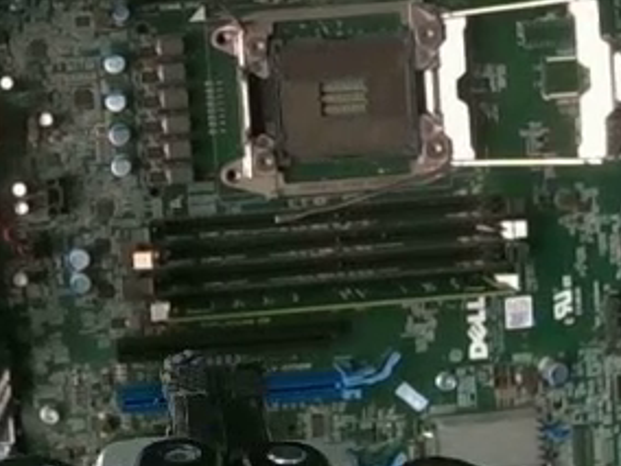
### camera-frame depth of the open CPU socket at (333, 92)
352 mm

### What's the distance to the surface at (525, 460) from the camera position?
384 mm

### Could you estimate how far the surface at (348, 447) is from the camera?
376 mm

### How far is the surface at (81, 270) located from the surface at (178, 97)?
80 mm

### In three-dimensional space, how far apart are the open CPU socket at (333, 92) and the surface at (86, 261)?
121 mm

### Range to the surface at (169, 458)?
111 mm

